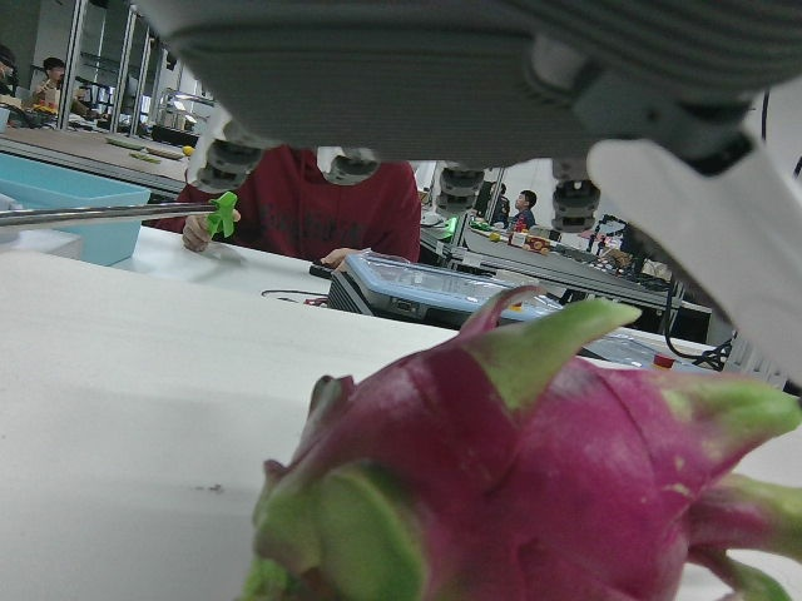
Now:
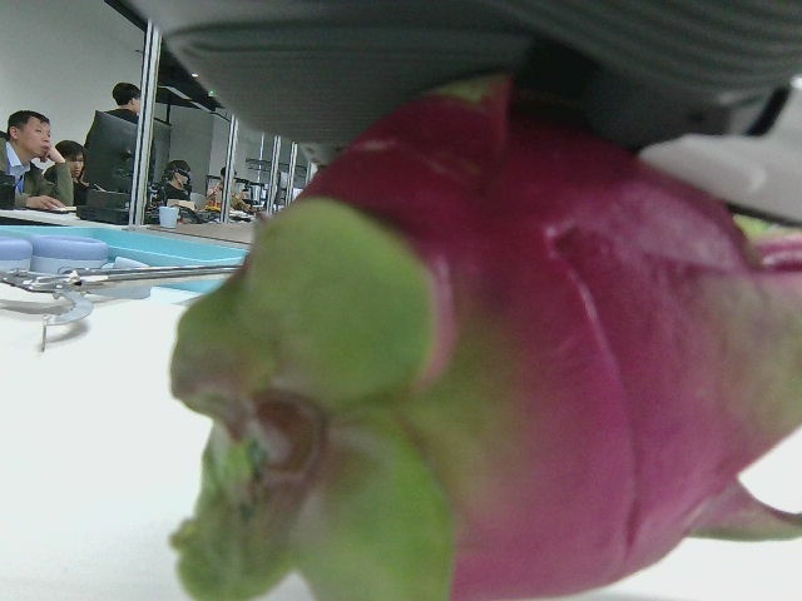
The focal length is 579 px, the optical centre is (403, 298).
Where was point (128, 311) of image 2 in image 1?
[14, 268]
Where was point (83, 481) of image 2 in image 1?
[70, 526]
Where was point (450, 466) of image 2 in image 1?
out of view
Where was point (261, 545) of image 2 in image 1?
out of view
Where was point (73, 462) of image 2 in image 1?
[46, 499]
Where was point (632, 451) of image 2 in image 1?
out of view
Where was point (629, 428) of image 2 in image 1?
out of view
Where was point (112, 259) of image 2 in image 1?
out of view
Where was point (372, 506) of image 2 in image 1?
out of view
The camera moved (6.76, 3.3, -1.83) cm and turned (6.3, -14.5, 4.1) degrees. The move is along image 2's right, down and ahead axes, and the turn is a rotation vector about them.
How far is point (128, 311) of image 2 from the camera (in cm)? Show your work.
In image 1: (14, 268)
Lens distortion: small
Without the rotation = (14, 268) rotated by (-6.3, 14.5, -4.1) degrees = (200, 352)
Parallax in x = 200 - 128 = 72 px
Pixels from centre = 200 - 403 = -203 px
Depth = (focal length * move right - pixels from centre * move ahead) / parallax = (579 * 6.76 - (-203) * (-1.83)) / 72 = (3914.04 - 371.49) / 72 = 3542.55 / 72 = 49.2 cm
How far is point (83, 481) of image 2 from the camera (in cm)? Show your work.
In image 1: (70, 526)
Lens distortion: small
Without the rotation = (70, 526) rotated by (-6.3, 14.5, -4.1) degrees = (250, 593)
Parallax in x = 250 - 83 = 167 px
Pixels from centre = 250 - 403 = -153 px
Depth = (focal length * move right - pixels from centre * move ahead) / parallax = (579 * 6.76 - (-153) * (-1.83)) / 167 = (3914.04 - 279.99) / 167 = 3634.05 / 167 = 21.8 cm
